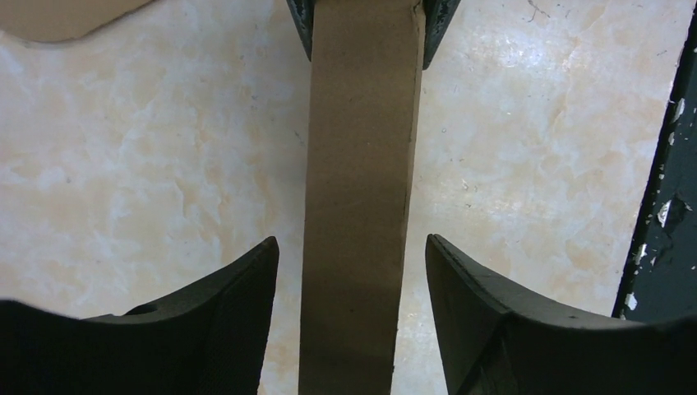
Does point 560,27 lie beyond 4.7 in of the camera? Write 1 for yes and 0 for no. 1
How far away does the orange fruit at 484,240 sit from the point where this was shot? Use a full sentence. I'd need a view that shows the orange fruit, and this one doesn't.
